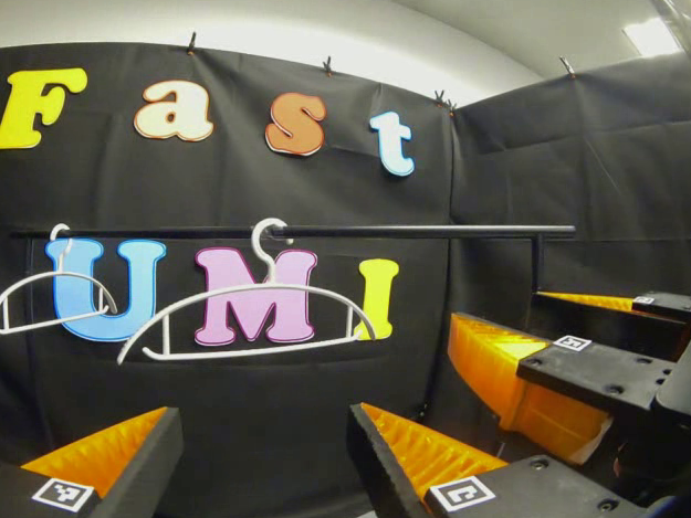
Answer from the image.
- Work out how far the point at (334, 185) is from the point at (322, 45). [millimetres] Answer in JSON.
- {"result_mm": 831}
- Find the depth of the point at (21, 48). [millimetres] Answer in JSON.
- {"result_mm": 553}
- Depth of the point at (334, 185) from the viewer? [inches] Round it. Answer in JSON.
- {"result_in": 42}
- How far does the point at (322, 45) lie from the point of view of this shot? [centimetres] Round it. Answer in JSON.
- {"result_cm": 130}
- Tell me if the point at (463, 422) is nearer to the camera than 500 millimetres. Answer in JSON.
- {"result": false}
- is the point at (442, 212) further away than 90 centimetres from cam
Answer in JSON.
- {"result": true}
